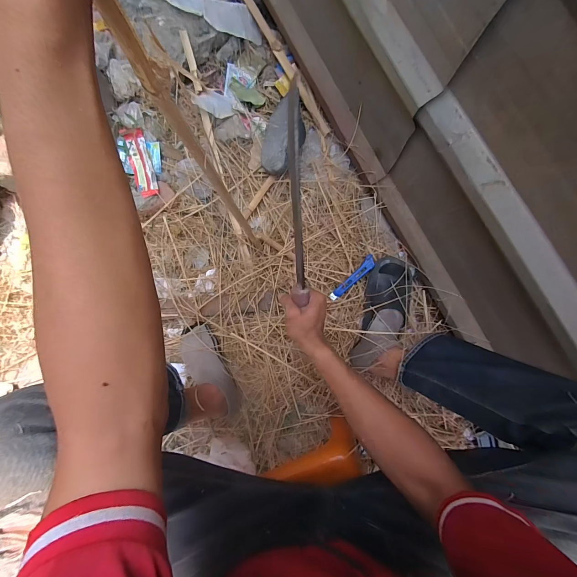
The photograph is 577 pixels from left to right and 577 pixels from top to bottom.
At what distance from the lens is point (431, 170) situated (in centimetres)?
60.5

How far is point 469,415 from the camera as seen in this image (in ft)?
1.698

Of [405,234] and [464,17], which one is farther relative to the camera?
[405,234]

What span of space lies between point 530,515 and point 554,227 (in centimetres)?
40.6

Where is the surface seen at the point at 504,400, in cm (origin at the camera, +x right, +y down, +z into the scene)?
(35.3, 18.3, 47.0)

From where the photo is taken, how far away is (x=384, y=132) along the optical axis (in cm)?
67.7

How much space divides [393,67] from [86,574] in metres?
0.758

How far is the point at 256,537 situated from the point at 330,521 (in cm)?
11.2

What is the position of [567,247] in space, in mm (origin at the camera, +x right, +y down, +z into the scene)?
(435, -64, 448)

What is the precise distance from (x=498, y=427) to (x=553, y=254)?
293 millimetres

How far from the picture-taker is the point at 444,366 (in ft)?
1.857

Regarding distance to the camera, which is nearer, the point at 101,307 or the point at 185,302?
the point at 101,307

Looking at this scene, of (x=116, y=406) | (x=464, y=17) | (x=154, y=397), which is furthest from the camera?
(x=464, y=17)

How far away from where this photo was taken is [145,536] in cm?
18.1

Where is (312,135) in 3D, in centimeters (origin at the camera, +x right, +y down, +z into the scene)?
(6.9, -45.0, 84.4)

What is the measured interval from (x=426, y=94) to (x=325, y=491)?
700 mm

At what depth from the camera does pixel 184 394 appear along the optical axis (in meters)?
0.562

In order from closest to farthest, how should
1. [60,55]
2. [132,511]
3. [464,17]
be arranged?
[60,55]
[132,511]
[464,17]

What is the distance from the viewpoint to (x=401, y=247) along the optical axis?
2.581 ft

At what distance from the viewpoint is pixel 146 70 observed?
21.7 cm

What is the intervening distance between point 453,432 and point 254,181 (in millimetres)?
849

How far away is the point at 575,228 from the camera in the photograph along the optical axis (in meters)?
0.428

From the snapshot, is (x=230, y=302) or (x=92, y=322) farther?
(x=230, y=302)
